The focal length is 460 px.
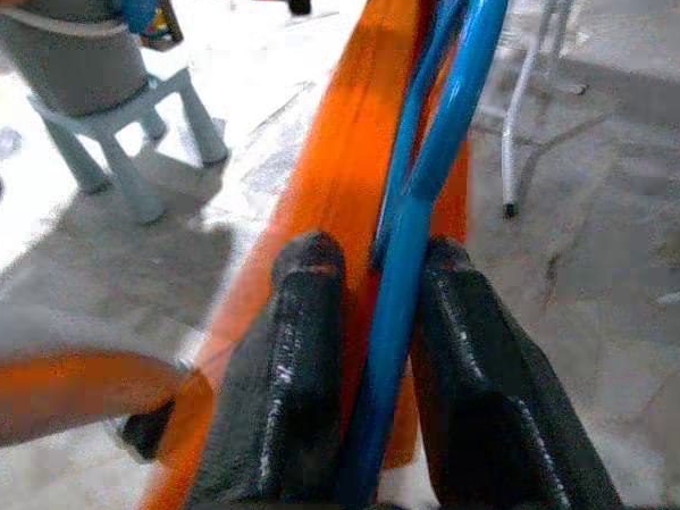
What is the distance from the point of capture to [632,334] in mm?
884

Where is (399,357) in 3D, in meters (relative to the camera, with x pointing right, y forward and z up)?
(0.010, 0.075, -0.016)

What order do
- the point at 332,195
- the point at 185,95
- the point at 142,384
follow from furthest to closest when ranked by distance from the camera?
the point at 185,95 > the point at 142,384 > the point at 332,195

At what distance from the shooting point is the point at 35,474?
0.82 meters

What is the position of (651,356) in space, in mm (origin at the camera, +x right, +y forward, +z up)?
(582, 865, -189)

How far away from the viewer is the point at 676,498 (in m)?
0.74

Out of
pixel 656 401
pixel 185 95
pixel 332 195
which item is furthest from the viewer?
pixel 185 95

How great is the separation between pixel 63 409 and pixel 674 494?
0.88 metres

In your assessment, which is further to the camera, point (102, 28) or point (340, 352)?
point (102, 28)

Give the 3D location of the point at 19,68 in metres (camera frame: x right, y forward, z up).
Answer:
(-0.619, 0.883, 0.360)

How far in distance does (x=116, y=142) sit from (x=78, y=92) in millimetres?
118

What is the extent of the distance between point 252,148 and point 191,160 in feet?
0.55

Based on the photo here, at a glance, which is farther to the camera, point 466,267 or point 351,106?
point 351,106

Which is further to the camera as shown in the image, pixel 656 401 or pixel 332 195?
pixel 656 401

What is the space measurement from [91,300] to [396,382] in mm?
1074

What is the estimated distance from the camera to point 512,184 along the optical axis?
104.6 cm

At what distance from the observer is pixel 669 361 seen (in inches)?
33.78

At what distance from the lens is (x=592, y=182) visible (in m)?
1.09

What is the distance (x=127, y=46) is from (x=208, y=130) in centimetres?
26.5

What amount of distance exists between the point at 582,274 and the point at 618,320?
0.365ft

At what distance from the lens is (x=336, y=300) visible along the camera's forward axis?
0.07m

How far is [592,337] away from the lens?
34.88 inches

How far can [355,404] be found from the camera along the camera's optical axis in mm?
74
